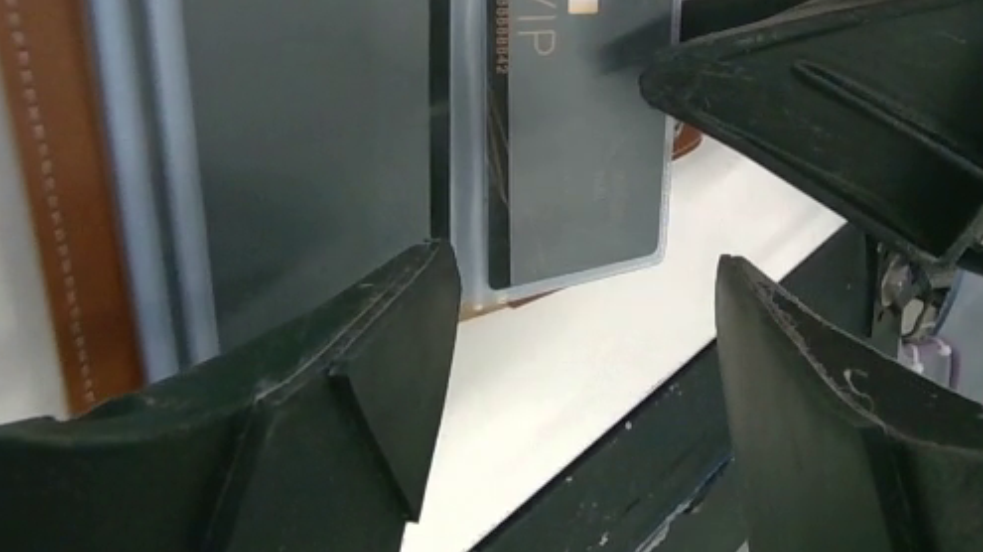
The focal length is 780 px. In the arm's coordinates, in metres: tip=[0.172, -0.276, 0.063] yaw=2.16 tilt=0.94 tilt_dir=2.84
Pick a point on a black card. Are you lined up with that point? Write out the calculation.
Black card: at (580, 12)
Going straight down, the gripper lands at: (439, 197)
Gap right in the image ≈ 0.046 m
Gap up in the image ≈ 0.038 m
Image right, in the arm's axes = (cos(yaw), sin(yaw)) = (cos(2.16), sin(2.16)) = (-0.556, 0.831)
Image up, in the arm's axes = (-sin(yaw), cos(yaw)) = (-0.831, -0.556)
Move = gap right * image right + gap up * image up = 0.046 * (-0.556, 0.831) + 0.038 * (-0.831, -0.556) = (-0.057, 0.017) m
New position = tip + move = (0.172, -0.276) + (-0.057, 0.017) = (0.115, -0.259) m
Length of the move = sqrt((-0.057)^2 + 0.017^2) = 0.059 m
Lined up (within 0.02 m)? 0.059 >= 0.02, so no
